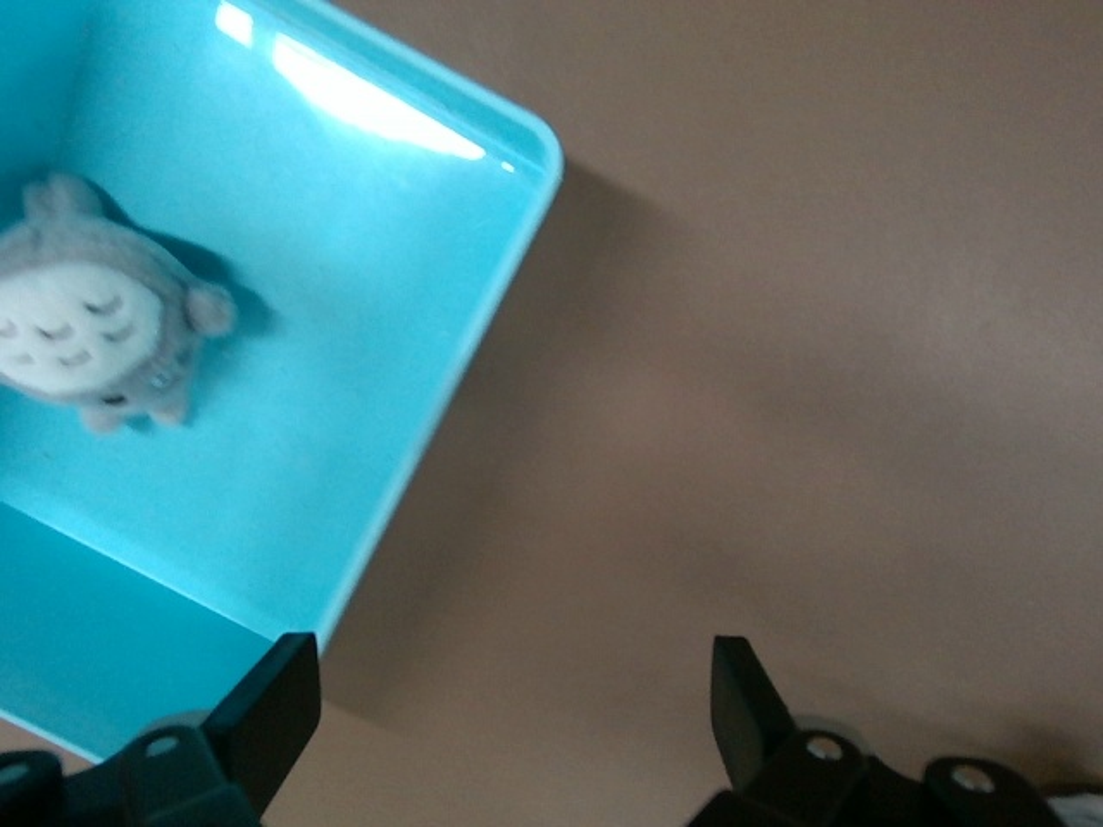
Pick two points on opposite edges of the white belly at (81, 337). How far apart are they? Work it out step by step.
Physical span ≈ 5.4 cm
Edge pixels: (81, 264), (81, 391)
Span in pixels = 391 - 264 = 127 px
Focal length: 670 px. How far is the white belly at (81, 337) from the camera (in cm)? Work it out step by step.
Depth = focal length * physical span / span in pixels = 670 * 5.4 / 127 = 28.5 cm
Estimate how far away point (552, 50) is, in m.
0.283
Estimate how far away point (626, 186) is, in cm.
29.7
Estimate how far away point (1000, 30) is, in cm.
26.8
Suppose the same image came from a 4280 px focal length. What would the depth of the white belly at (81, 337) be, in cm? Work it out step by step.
Depth = focal length * physical span / span in pixels = 4280 * 5.4 / 127 = 182.0 cm
